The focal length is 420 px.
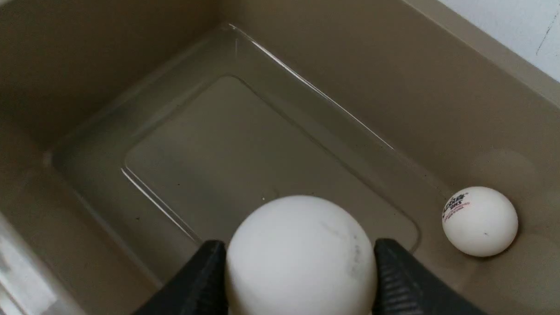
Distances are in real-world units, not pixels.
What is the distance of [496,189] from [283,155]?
136mm

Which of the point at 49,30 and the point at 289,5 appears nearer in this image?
the point at 49,30

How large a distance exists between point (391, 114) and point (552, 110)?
94mm

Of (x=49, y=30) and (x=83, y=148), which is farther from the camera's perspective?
(x=83, y=148)

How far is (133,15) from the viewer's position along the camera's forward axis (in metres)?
0.263

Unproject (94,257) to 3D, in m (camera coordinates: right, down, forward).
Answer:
(-0.089, 0.048, 0.202)

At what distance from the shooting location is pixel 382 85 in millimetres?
273

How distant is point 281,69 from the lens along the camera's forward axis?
12.40 inches

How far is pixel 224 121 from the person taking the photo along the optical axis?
0.949 feet

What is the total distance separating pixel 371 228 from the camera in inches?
10.37

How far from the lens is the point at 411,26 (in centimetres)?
23.8

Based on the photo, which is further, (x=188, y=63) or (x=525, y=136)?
(x=188, y=63)

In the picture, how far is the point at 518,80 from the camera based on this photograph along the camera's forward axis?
216mm

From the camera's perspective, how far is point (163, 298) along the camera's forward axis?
8.5 cm

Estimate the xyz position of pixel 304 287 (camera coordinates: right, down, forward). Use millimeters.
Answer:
(6, 31, 98)

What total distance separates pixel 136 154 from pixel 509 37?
0.238 metres

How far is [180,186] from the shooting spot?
0.866 feet

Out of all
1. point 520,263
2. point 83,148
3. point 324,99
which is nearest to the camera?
point 520,263

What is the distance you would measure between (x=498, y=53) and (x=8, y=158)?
0.856ft

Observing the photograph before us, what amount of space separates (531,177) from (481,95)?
0.184 feet

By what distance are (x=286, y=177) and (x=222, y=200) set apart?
0.044 metres

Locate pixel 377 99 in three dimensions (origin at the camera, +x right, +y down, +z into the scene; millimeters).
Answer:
(66, -39, 282)

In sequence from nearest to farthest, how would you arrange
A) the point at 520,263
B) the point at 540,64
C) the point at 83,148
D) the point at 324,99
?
the point at 520,263 < the point at 540,64 < the point at 83,148 < the point at 324,99
